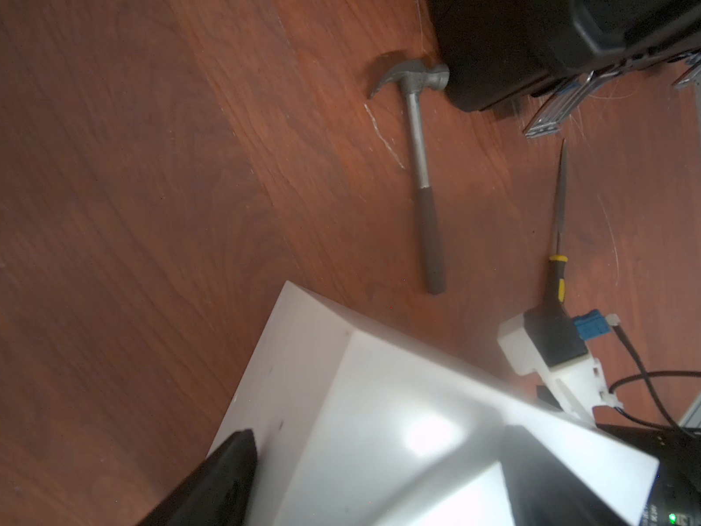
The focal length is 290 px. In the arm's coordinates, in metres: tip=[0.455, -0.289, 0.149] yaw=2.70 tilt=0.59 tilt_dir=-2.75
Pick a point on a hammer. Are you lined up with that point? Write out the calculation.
Hammer: pixel (420, 172)
Going straight down, the gripper lands at: (381, 434)
Error right in the image ≈ 0.089 m
Error up in the image ≈ 0.116 m
Image right, in the arm's axes = (cos(yaw), sin(yaw)) = (cos(2.70), sin(2.70)) = (-0.904, 0.427)
Image up, in the arm's axes = (-sin(yaw), cos(yaw)) = (-0.427, -0.904)
Move = error right * image right + error up * image up = 0.089 * (-0.904, 0.427) + 0.116 * (-0.427, -0.904) = (-0.130, -0.067) m
Goal = tip + move = (0.455, -0.289) + (-0.130, -0.067) = (0.325, -0.356) m
Length of the move = sqrt((-0.130)^2 + (-0.067)^2) = 0.146 m
Lined up (within 0.02 m)? 0.146 >= 0.02, so no
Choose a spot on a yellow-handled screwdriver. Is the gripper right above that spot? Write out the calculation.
Yellow-handled screwdriver: pixel (558, 254)
Going straight down, the gripper lands at: (381, 434)
Error right in the image ≈ 0.263 m
Error up in the image ≈ 0.054 m
Image right, in the arm's axes = (cos(yaw), sin(yaw)) = (cos(2.70), sin(2.70)) = (-0.904, 0.427)
Image up, in the arm's axes = (-sin(yaw), cos(yaw)) = (-0.427, -0.904)
Move = error right * image right + error up * image up = 0.263 * (-0.904, 0.427) + 0.054 * (-0.427, -0.904) = (-0.261, 0.063) m
Goal = tip + move = (0.455, -0.289) + (-0.261, 0.063) = (0.194, -0.226) m
Length of the move = sqrt((-0.261)^2 + 0.063^2) = 0.268 m
Lined up (within 0.02 m)? 0.268 >= 0.02, so no
